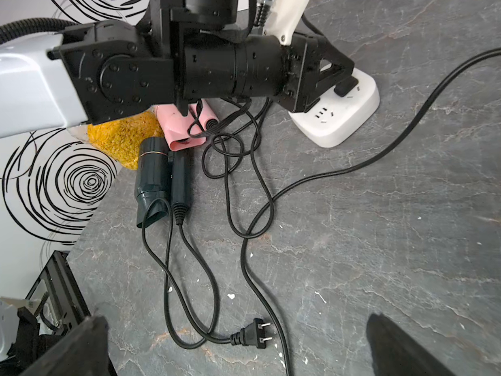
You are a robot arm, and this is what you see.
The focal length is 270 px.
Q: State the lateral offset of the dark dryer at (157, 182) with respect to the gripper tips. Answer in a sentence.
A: The arm's lateral step to align the jaws with the dark dryer at (157, 182) is 14.5 centimeters left.
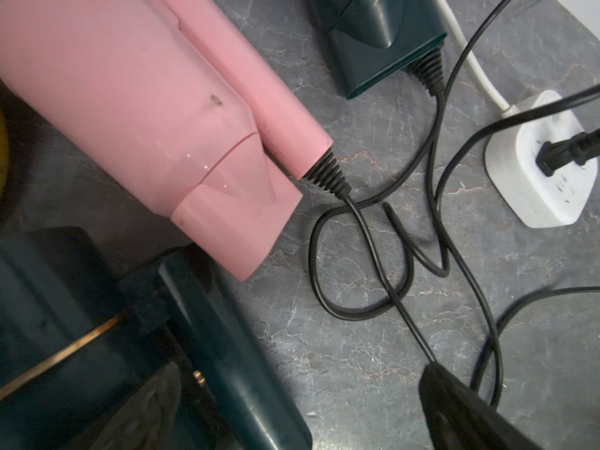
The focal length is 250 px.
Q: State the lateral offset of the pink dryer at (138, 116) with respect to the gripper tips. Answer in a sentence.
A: The arm's lateral step to align the jaws with the pink dryer at (138, 116) is 5.9 centimeters left.
